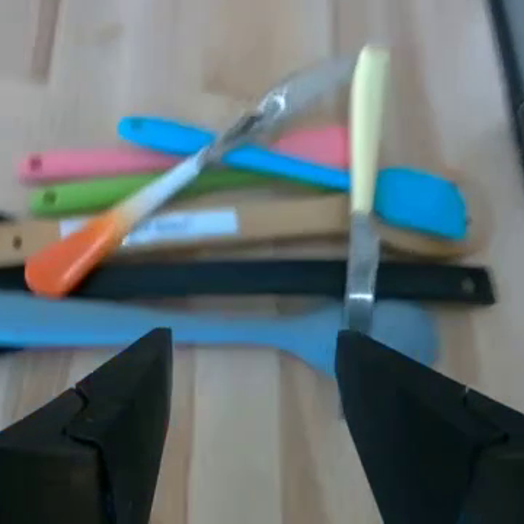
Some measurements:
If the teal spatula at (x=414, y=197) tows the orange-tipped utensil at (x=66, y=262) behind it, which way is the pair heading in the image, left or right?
right
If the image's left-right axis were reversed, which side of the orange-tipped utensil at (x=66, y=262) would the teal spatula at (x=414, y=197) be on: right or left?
left
